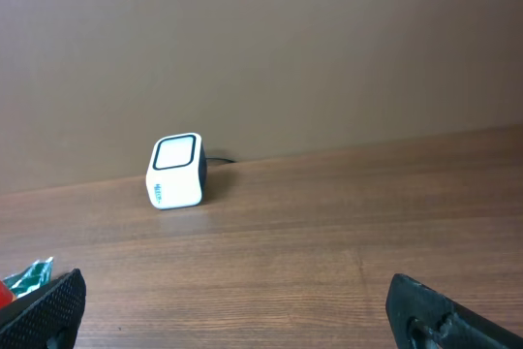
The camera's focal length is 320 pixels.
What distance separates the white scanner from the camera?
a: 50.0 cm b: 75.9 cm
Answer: a
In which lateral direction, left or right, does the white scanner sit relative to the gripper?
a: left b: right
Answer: a
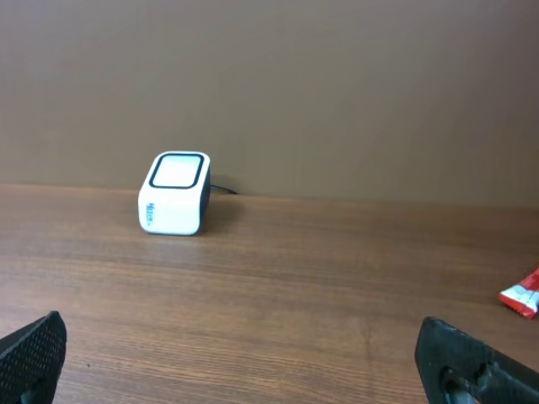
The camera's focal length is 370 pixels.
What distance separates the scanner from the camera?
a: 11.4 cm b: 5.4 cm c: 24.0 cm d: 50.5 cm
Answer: d
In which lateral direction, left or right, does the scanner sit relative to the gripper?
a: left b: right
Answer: a
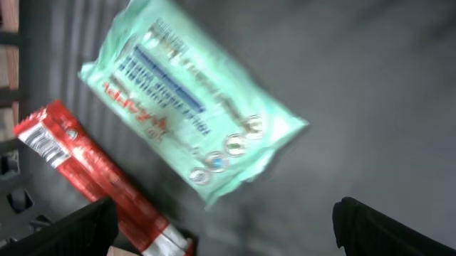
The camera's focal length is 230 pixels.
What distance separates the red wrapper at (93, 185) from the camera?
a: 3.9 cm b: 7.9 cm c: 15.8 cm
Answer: c
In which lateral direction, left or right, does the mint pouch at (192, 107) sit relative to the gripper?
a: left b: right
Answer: a
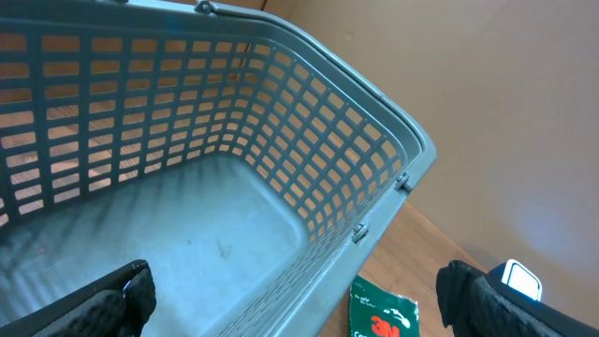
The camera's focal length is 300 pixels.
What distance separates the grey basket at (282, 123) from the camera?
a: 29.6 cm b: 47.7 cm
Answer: b
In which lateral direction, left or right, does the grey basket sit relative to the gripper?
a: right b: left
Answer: b
